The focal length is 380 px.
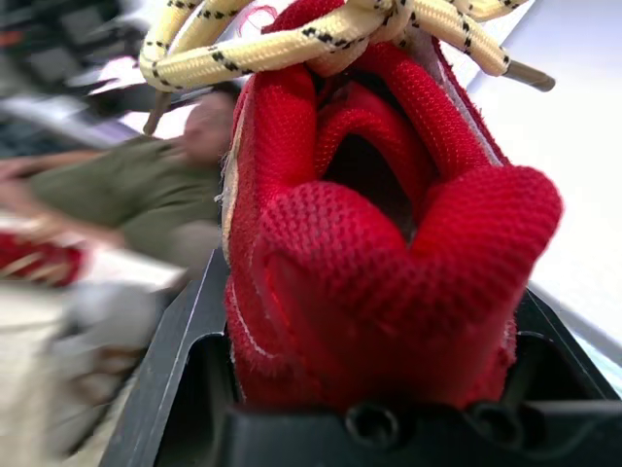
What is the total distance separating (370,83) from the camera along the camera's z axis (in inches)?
2.81

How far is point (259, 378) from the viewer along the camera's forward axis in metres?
0.060

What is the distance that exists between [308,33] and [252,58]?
0.033 feet

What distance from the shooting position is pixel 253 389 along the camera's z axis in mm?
61

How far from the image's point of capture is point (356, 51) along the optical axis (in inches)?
2.56

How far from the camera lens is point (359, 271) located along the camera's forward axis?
5.8 cm

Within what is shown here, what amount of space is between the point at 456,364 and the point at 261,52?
0.059m

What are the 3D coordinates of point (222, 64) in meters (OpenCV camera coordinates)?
(-0.015, -0.029, 0.065)

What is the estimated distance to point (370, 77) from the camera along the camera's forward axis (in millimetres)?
71

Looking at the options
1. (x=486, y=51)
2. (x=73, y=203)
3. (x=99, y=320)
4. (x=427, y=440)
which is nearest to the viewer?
(x=427, y=440)

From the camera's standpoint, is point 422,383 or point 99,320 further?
point 99,320

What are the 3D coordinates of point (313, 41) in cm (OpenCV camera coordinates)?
(0.0, -3.1, 6.1)

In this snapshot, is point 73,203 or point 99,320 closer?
point 99,320

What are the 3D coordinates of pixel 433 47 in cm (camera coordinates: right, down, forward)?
(2.4, -3.7, 7.4)

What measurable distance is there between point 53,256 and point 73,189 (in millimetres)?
459

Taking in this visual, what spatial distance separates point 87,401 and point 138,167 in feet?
2.405

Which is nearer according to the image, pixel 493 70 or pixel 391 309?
pixel 391 309

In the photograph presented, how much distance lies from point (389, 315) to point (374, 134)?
3.3 centimetres

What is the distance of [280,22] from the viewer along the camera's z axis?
0.216 ft

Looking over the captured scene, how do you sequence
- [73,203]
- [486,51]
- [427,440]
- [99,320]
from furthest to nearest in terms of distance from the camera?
1. [73,203]
2. [99,320]
3. [486,51]
4. [427,440]

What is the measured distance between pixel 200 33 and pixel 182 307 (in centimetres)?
5.3

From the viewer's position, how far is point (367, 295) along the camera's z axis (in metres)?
0.057

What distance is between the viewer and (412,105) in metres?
0.067
